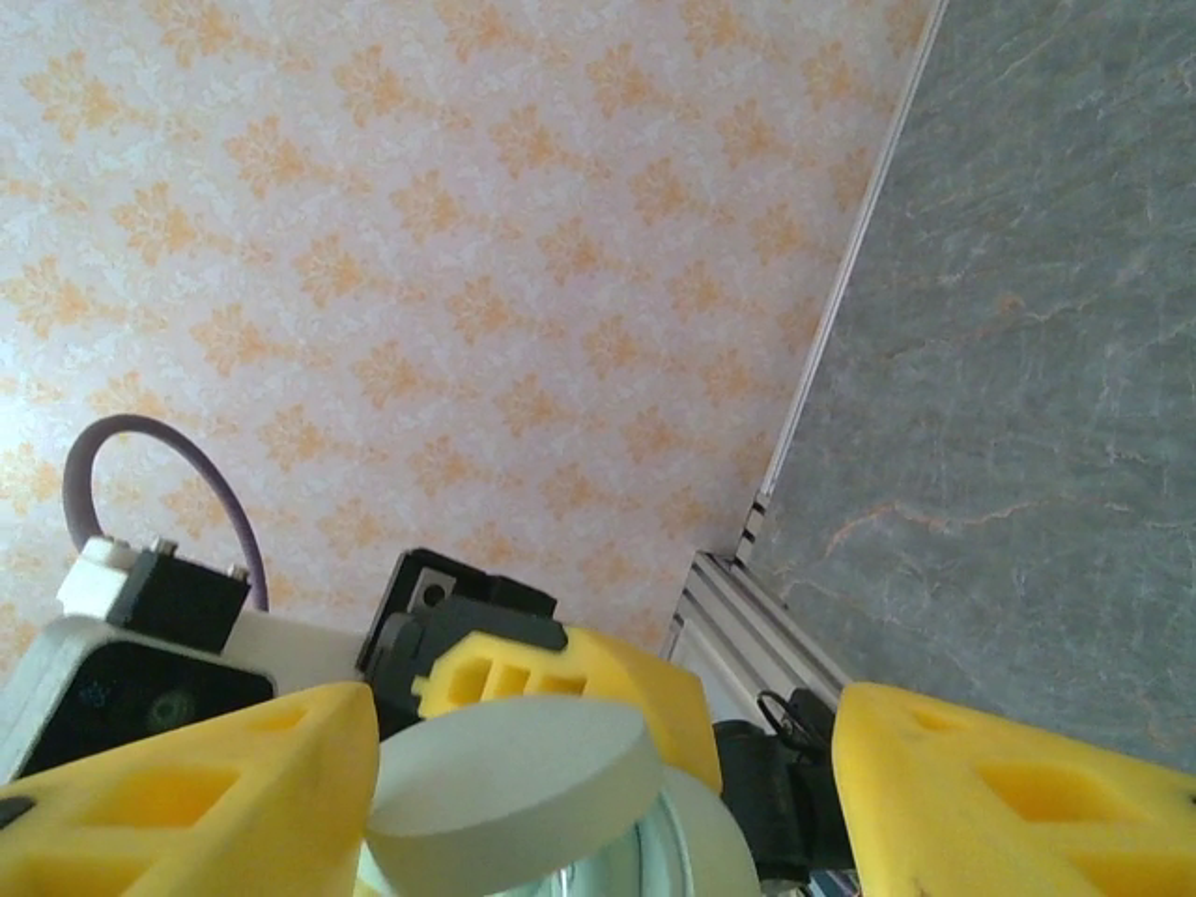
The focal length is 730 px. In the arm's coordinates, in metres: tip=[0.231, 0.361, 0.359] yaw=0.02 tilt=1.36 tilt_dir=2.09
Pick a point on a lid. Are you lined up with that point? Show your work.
Lid: at (514, 767)
Going straight down, the gripper lands at: (608, 717)
Error right in the picture ≈ -0.002 m
Error up in the picture ≈ -0.006 m
Picture right, in the arm's axes = (cos(yaw), sin(yaw)) = (cos(0.02), sin(0.02)) = (1.000, 0.020)
Picture up, in the arm's axes = (-sin(yaw), cos(yaw)) = (-0.020, 1.000)
Move = error right * picture right + error up * picture up = -0.002 * (1.000, 0.020) + (-0.006) * (-0.020, 1.000) = (-0.002, -0.006) m
Goal = tip + move = (0.231, 0.361) + (-0.002, -0.006) = (0.229, 0.355) m
Length of the move = sqrt((-0.002)^2 + (-0.006)^2) = 0.006 m
Lined up (within 0.02 m)? 0.006 < 0.02, so yes
